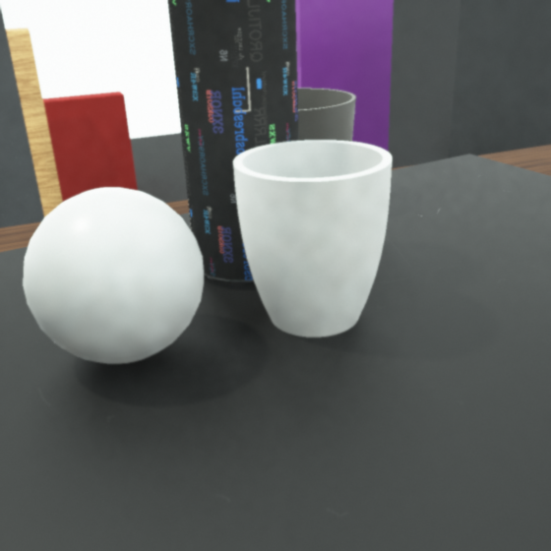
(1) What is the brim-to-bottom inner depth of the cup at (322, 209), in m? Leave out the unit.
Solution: 0.063
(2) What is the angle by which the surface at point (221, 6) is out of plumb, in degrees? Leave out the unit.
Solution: 0
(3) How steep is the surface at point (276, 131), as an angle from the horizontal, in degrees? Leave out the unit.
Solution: 90
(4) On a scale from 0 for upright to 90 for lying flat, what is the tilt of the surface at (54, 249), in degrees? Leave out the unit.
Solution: 40
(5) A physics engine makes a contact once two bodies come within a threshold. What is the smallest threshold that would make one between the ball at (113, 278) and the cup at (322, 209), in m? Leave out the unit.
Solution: 0.018
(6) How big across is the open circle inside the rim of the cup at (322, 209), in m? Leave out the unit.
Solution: 0.053
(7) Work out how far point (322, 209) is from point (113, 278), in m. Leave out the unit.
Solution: 0.073
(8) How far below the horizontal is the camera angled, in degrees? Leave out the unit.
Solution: 25
